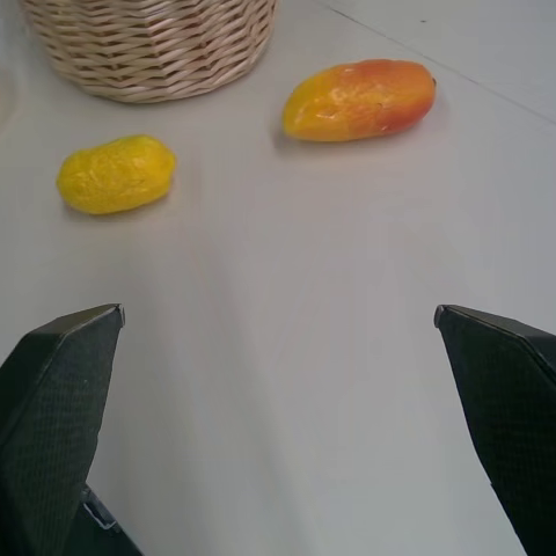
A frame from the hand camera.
Can u tell how long the lemon is
Measure in m. Answer: 0.075 metres.
the lemon, width
Measure in m. Answer: 0.043 metres.
Could you tell me how far apart the mango and the lemon really are? Measure in m. Answer: 0.165 metres.
